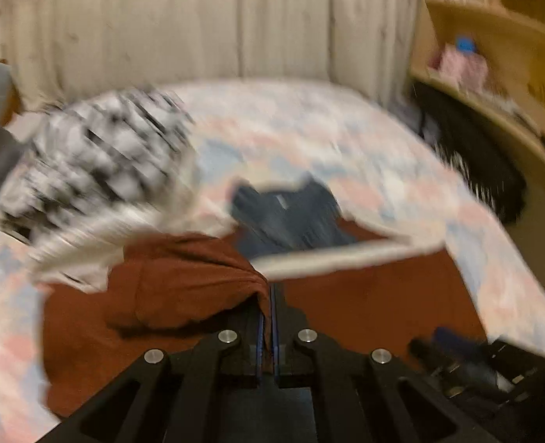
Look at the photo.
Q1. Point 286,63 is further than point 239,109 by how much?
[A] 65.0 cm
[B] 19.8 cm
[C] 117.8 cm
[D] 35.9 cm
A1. [D]

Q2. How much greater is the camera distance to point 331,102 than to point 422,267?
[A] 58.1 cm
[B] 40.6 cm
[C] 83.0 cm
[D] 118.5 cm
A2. [A]

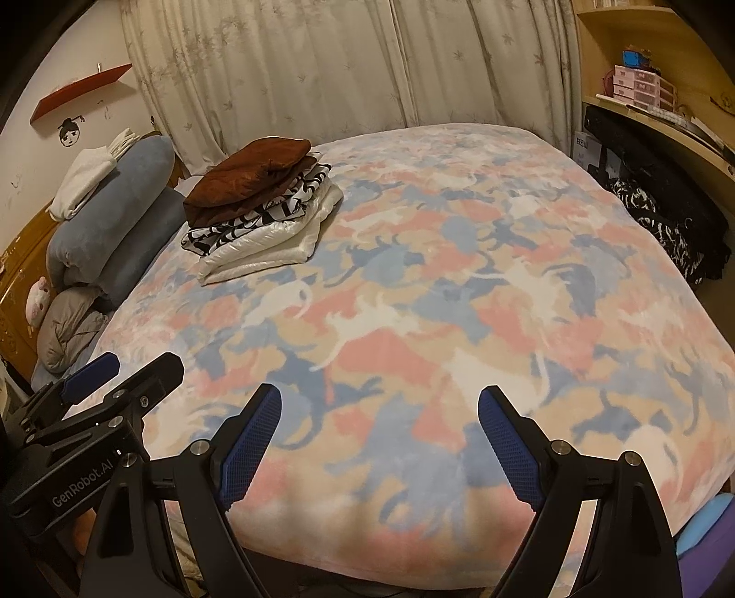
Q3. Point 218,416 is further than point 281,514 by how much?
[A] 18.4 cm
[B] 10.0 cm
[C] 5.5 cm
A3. [C]

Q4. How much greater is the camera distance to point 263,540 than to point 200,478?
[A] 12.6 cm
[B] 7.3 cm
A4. [B]

